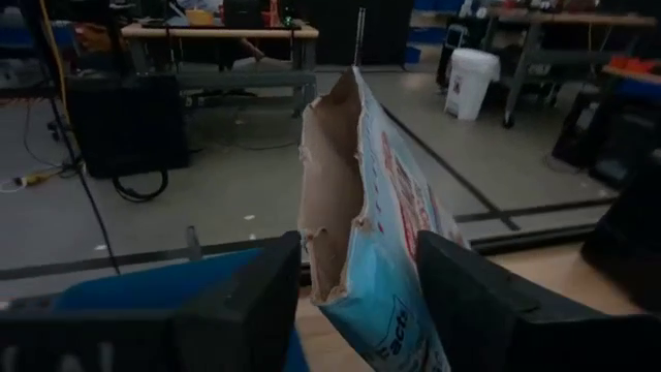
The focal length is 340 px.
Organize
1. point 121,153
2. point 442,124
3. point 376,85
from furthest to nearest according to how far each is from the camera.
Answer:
point 376,85 → point 442,124 → point 121,153

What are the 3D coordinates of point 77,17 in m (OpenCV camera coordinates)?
(-1.642, -1.108, 2.136)

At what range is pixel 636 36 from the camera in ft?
10.777

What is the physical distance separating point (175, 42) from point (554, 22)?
11.031 ft

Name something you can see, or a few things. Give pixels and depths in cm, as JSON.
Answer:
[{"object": "bag", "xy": [360, 238], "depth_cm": 9.0}]

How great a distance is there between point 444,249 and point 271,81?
2774 millimetres

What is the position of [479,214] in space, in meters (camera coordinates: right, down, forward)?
(0.941, 0.162, 2.135)

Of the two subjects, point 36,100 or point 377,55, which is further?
point 377,55

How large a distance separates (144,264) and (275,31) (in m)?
1.790

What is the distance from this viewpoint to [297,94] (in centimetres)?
308.7

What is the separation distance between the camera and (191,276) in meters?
0.321

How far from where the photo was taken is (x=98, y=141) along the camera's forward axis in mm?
1801

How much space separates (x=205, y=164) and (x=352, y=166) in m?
2.303

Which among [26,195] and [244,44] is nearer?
[26,195]

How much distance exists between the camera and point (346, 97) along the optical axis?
0.131 m

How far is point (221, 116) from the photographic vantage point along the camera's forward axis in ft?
9.994

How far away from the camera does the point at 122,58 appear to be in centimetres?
235.7

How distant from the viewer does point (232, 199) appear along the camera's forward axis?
192.1cm
